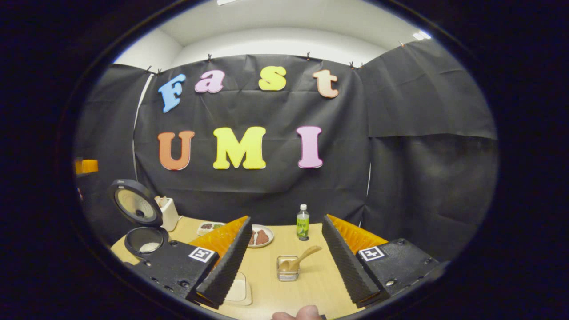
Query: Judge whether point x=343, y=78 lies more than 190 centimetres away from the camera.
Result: No
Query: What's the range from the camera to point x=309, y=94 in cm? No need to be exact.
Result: 91
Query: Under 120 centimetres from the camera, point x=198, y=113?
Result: Yes
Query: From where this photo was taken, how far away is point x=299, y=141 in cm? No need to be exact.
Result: 92
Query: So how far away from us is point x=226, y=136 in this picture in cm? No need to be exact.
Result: 86
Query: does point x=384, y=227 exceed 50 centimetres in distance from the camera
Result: Yes
